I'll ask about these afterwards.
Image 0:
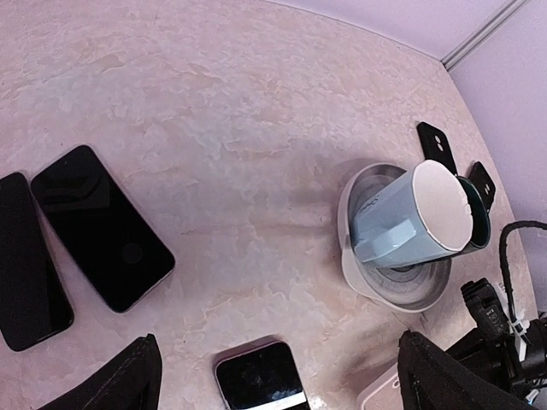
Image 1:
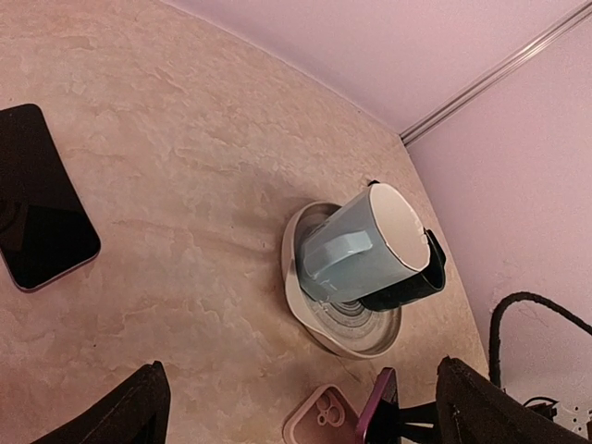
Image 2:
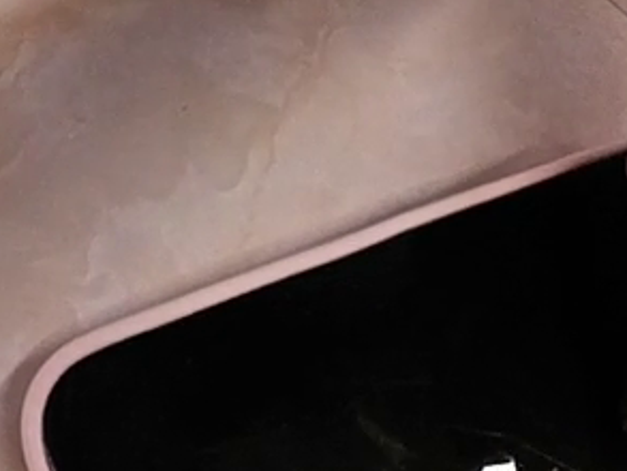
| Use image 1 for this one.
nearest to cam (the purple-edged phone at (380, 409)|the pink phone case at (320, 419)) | The purple-edged phone. |
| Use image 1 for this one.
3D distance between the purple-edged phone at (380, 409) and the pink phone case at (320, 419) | 100 millimetres. |
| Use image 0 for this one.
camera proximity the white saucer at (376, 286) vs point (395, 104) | The white saucer at (376, 286). |
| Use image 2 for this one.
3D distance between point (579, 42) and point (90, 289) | 125 millimetres. |
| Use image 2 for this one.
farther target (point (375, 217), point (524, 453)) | Point (375, 217). |
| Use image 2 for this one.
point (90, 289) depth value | 121 millimetres. |
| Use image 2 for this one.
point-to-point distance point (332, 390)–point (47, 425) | 42 millimetres. |
